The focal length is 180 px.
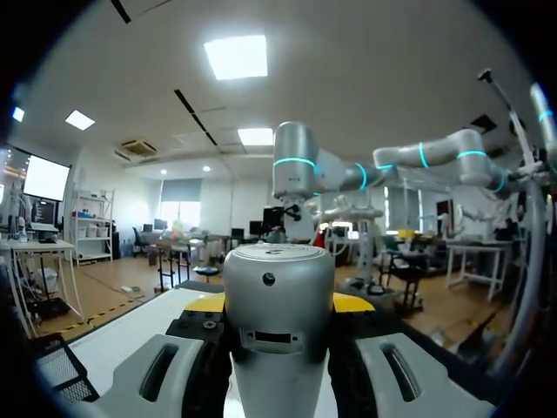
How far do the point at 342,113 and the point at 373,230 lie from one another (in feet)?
5.619

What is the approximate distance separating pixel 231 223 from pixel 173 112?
3.396 metres

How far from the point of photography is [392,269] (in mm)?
2219

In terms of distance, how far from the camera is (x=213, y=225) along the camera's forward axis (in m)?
4.927

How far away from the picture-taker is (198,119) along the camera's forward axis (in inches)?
94.90

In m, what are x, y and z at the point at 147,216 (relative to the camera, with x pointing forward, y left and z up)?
(4.725, 4.299, -0.031)

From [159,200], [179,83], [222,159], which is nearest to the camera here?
[179,83]

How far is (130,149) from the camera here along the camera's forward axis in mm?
2853

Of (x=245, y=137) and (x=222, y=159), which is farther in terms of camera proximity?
(x=222, y=159)

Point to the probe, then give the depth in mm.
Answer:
[278, 323], 67 mm

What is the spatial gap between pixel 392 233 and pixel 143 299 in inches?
225.73

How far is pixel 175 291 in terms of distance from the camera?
0.490m

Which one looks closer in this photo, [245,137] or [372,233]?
[372,233]

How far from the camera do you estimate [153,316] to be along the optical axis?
0.302 meters

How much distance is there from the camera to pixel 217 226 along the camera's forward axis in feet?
16.205

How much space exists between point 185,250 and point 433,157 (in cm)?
213.7

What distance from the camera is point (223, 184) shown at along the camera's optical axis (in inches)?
197.98

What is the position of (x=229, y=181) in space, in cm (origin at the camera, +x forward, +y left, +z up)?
(505.6, 152.4, 96.6)
